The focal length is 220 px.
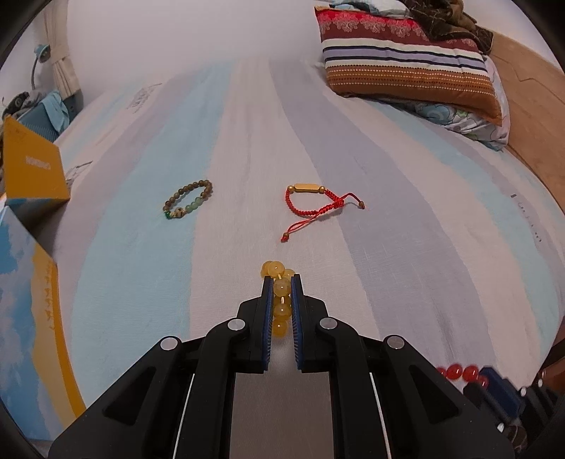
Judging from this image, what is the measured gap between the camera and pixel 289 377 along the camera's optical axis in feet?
0.428

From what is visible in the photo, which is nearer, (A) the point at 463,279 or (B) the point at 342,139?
(A) the point at 463,279

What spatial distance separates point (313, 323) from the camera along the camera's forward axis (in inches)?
3.15

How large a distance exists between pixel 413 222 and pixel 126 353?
328 millimetres

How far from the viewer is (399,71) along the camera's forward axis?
1.508ft

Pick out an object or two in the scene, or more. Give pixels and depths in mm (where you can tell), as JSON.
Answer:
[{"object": "wooden headboard", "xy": [530, 92]}, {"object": "gold bar", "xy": [306, 188], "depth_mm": 246}, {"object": "pastel striped bedsheet", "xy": [388, 230], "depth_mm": 218}, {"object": "yellow translucent bead bracelet", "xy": [281, 290]}, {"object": "striped pillow", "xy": [405, 59]}]

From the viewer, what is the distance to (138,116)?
19.80 inches

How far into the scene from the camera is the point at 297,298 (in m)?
0.097

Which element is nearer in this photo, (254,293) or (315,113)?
(254,293)

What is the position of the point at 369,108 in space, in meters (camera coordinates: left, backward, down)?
(-0.263, -0.524, -0.364)

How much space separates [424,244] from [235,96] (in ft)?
1.969

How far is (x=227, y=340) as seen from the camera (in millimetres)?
67

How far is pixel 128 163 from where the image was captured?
31.6cm

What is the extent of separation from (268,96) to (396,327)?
24.27 inches

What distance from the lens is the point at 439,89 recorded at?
431mm

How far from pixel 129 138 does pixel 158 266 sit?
1.355 ft

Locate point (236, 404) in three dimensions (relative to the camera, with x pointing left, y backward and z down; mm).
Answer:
(31, -115, 122)

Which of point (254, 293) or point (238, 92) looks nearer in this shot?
point (254, 293)
